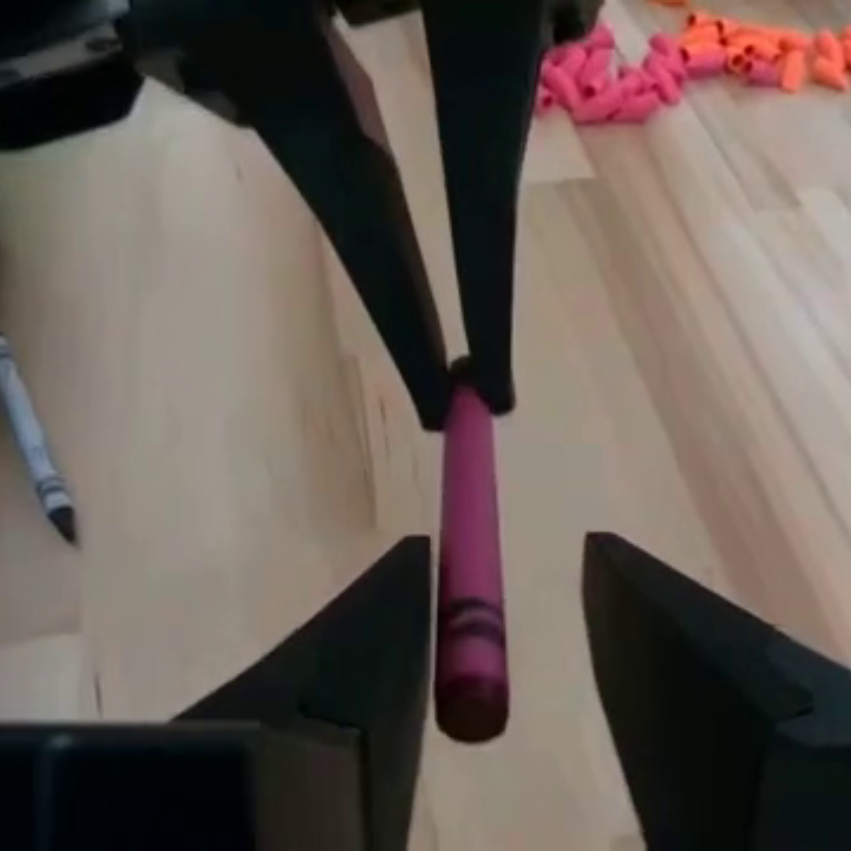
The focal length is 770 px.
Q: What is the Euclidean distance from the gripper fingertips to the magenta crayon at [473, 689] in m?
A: 0.029
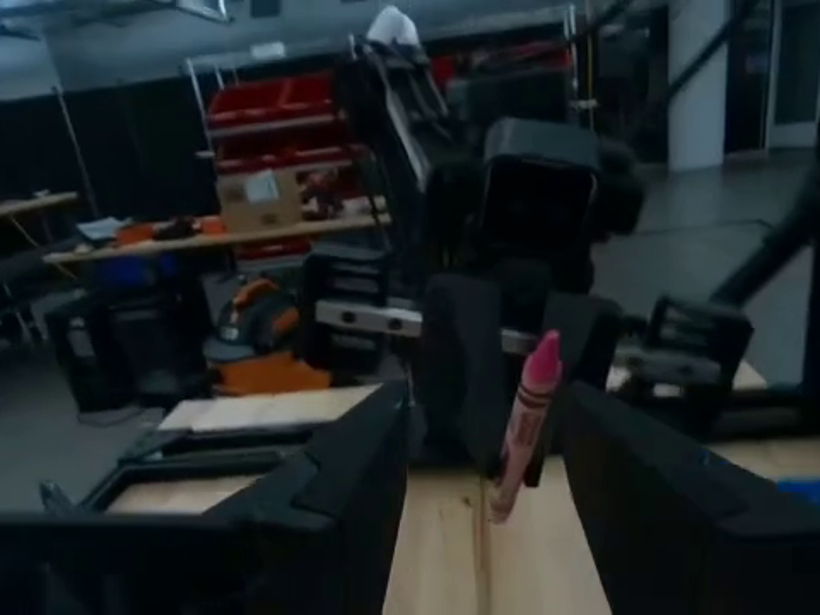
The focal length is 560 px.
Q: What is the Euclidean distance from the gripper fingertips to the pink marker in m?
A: 0.032
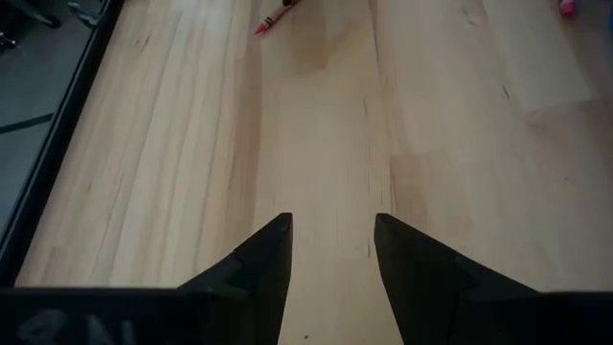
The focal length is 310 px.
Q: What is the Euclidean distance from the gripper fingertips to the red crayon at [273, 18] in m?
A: 0.311
